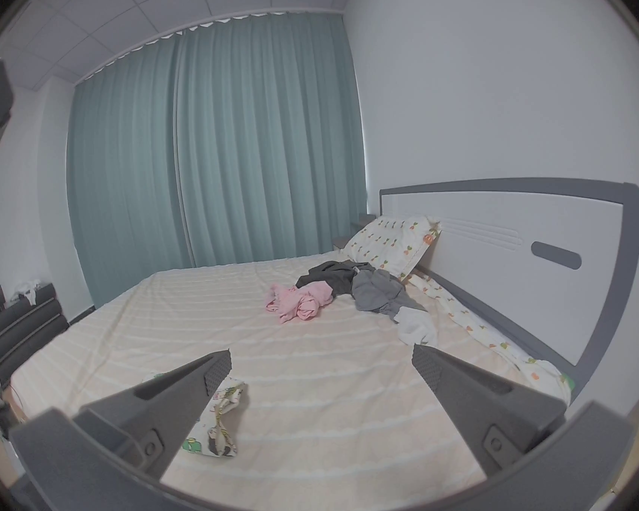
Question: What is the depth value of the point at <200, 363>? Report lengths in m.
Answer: Maybe 0.068 m.

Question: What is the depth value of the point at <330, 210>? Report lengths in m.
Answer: Maybe 1.797 m.

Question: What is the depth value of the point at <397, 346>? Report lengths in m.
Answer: Maybe 0.496 m.

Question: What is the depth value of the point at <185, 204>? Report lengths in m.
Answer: Maybe 1.468 m.

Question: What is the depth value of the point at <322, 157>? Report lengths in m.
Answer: Maybe 1.614 m.

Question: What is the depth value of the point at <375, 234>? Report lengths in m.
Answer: Maybe 1.225 m.

